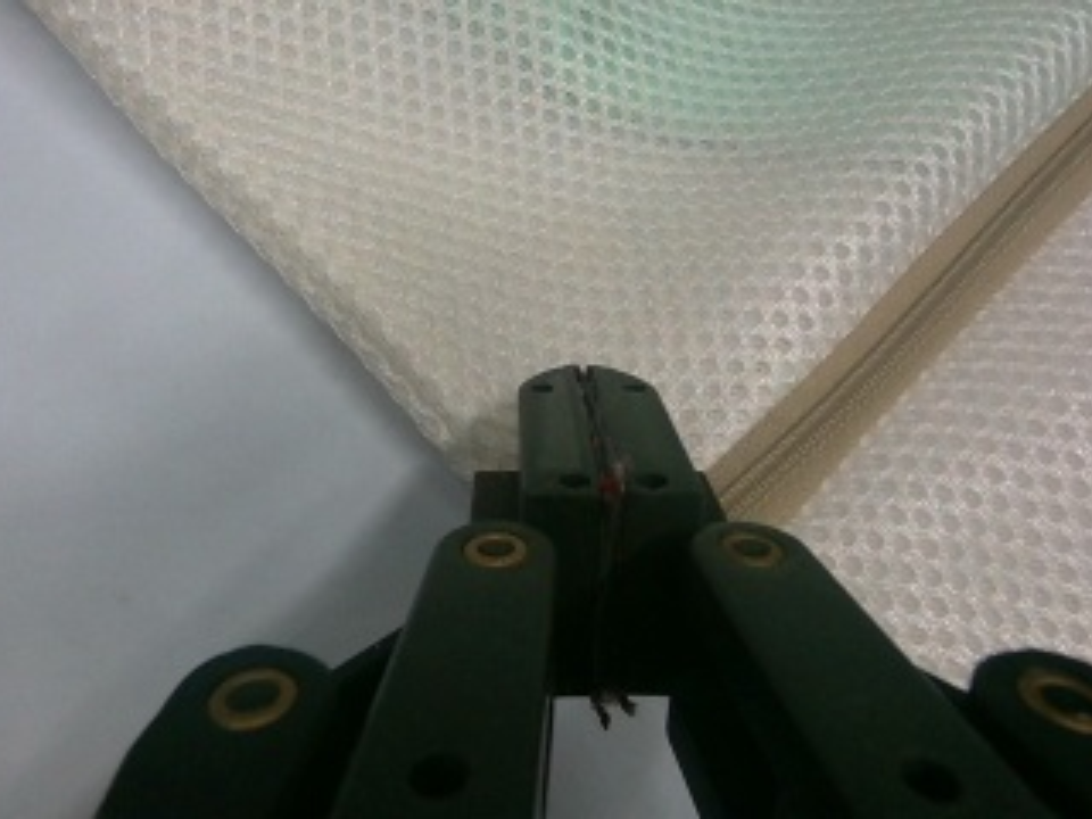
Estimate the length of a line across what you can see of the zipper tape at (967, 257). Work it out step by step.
Real span: about 1.4 cm
Edge pixels: (951, 226), (1001, 276)
Span in the image = sqrt((1001 - 951)^2 + (276 - 226)^2) = 71 px
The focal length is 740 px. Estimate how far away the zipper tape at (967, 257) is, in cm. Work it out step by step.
Depth = focal length * real span / span in the image = 740 * 1.4 / 71 = 14.6 cm
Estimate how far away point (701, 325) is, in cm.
11.6
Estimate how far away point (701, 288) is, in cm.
12.7
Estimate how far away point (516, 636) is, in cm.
5.9
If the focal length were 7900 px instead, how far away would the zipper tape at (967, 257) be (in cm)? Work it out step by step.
Depth = focal length * real span / span in the image = 7900 * 1.4 / 71 = 155.8 cm
